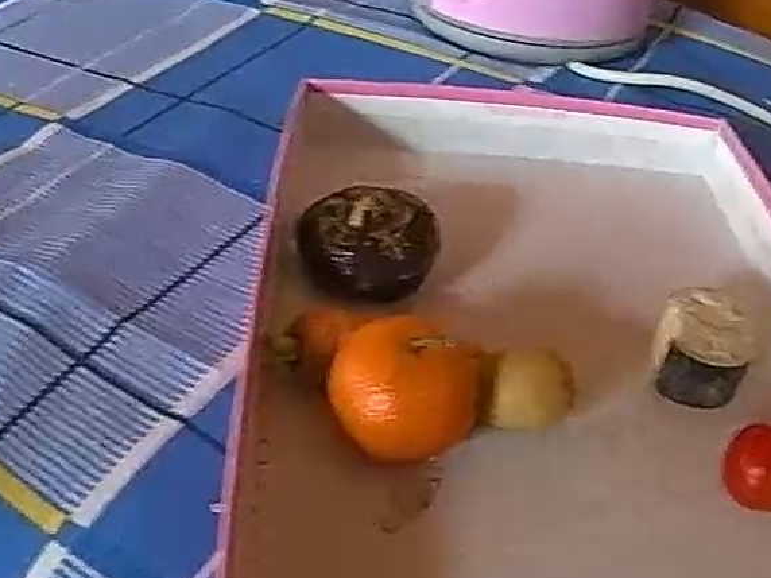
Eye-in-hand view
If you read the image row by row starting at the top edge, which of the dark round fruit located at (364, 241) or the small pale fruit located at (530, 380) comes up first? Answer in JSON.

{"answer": "the dark round fruit"}

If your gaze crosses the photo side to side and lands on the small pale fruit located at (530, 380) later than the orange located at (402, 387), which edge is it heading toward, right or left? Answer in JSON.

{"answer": "right"}

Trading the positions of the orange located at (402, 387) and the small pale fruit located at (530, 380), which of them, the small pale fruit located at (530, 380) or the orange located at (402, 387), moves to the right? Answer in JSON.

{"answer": "the orange"}

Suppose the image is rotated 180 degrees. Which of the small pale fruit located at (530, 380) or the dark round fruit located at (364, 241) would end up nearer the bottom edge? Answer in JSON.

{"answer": "the dark round fruit"}

